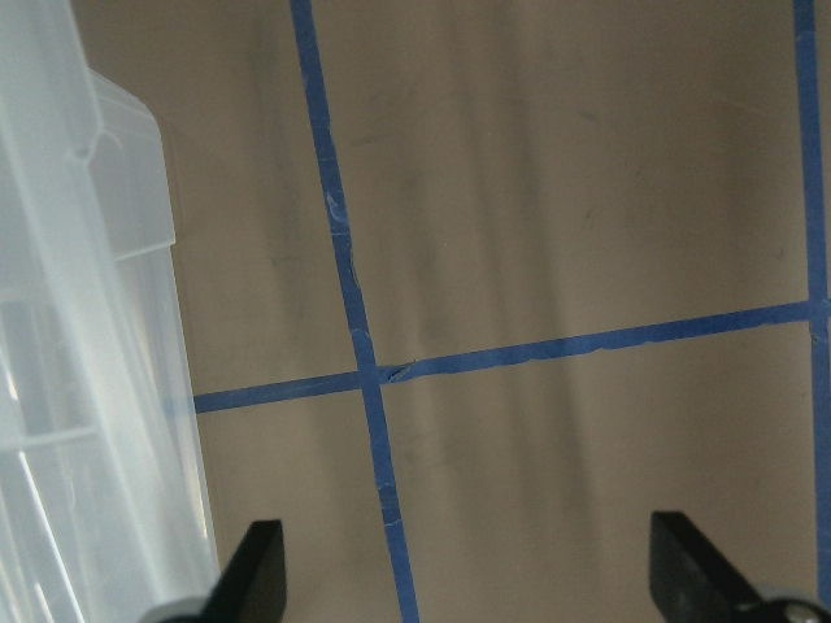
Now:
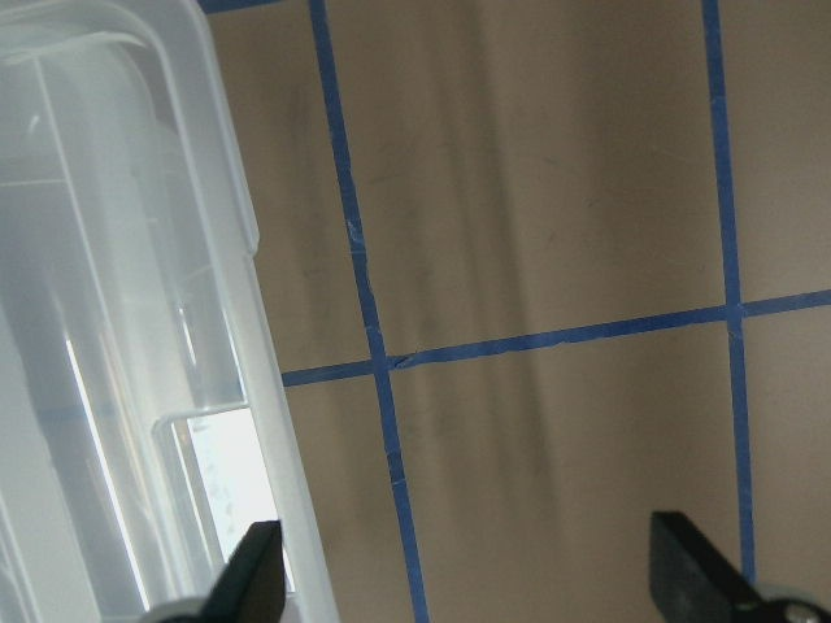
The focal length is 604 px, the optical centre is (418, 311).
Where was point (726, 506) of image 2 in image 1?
[802, 552]
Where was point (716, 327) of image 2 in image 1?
[795, 329]
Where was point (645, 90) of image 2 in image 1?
[712, 22]
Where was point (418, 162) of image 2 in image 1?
[417, 118]
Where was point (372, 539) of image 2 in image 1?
[361, 592]
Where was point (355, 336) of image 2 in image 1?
[337, 342]
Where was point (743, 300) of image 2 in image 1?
[829, 294]
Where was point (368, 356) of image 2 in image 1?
[354, 366]
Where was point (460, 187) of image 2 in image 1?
[471, 150]
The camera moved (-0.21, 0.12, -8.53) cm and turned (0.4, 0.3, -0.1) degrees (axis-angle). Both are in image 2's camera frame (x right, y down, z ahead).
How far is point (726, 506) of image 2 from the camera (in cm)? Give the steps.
Match in image 1: (802, 552)
Lens distortion: small
Without the rotation = (802, 552) rotated by (-0.4, -0.3, 0.1) degrees = (798, 557)
Parallax in x = 798 - 726 = 72 px
Pixels from centre = 798 - 418 = 380 px
Depth = (focal length · move right - pixels from centre · move ahead) / parallax = (604 · (-0.21) - 380 · (-8.53)) / 72 = (-126.84 - (-3241.4)) / 72 = 3114.56 / 72 = 43.3 cm
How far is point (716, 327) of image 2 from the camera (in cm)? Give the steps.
Match in image 1: (795, 329)
Lens distortion: small
Without the rotation = (795, 329) rotated by (-0.4, -0.3, 0.1) degrees = (791, 334)
Parallax in x = 791 - 716 = 75 px
Pixels from centre = 791 - 418 = 373 px
Depth = (focal length · move right - pixels from centre · move ahead) / parallax = (604 · (-0.21) - 373 · (-8.53)) / 75 = (-126.84 - (-3181.69)) / 75 = 3054.85 / 75 = 40.7 cm
